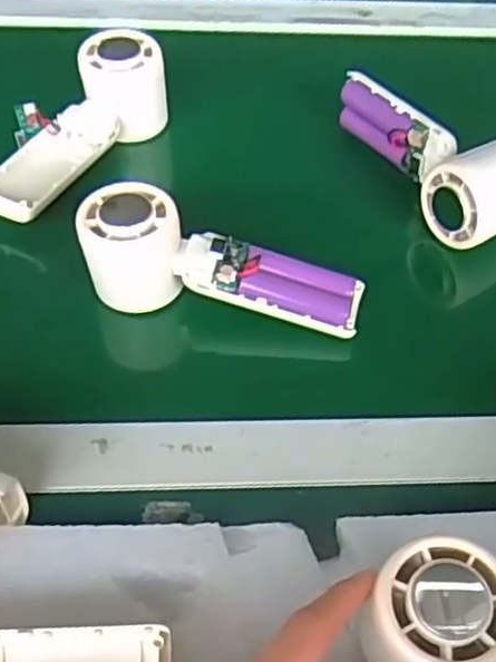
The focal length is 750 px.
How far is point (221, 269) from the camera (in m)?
0.408
